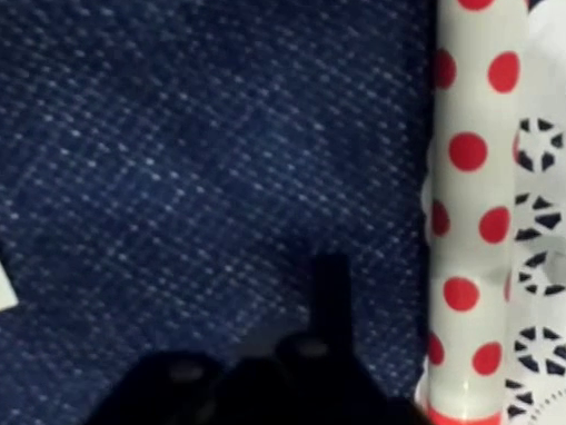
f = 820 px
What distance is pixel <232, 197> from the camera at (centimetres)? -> 17.4
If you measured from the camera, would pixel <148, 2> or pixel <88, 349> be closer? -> pixel <148, 2>
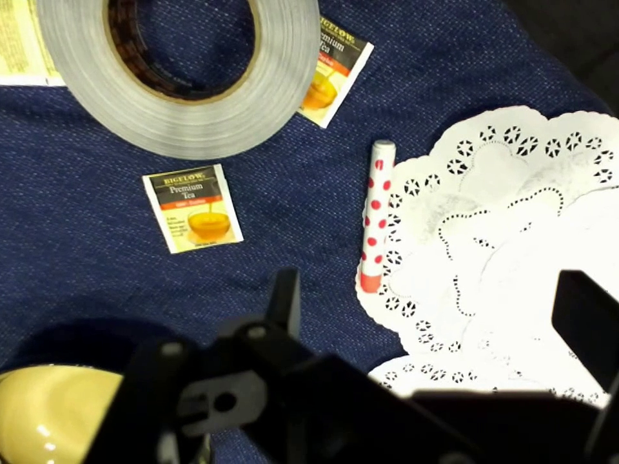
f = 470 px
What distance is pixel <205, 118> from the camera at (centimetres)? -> 27.0
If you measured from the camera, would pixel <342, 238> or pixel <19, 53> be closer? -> pixel <19, 53>
